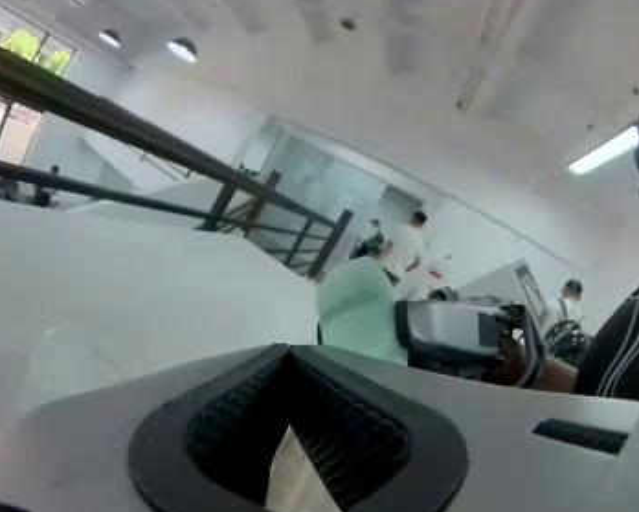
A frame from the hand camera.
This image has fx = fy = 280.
Give me the depth of point [406, 66]. I need it in feet. Round it. 12 feet
What is the range offset of point [529, 169] behind the soap at [357, 311]? I need it in feet. Round it. 11 feet
How far is point [59, 131] beyond point [122, 371] as seen from the camera? I need it in feet. Round it. 15 feet
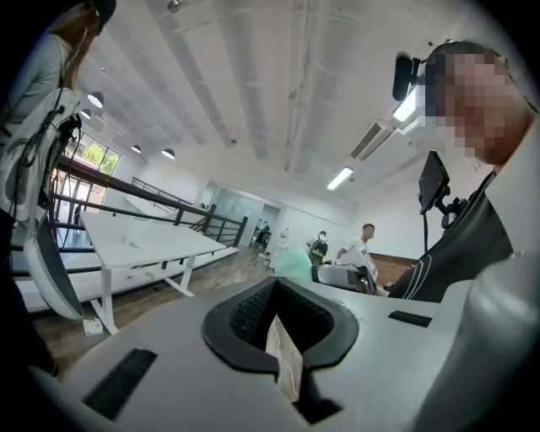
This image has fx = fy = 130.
Give me the depth of point [252, 267]. I need it in feet. Round it. 11 feet
How far is point [352, 233] beyond point [288, 121] as seen from the camera? I need it in feet. Round it. 6 feet
